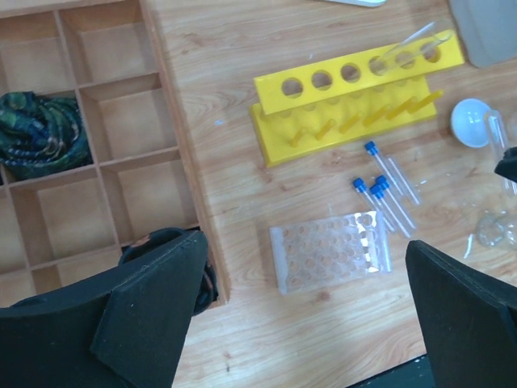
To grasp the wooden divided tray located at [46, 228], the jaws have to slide left.
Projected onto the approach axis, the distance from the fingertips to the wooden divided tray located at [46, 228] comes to 13.0 cm.
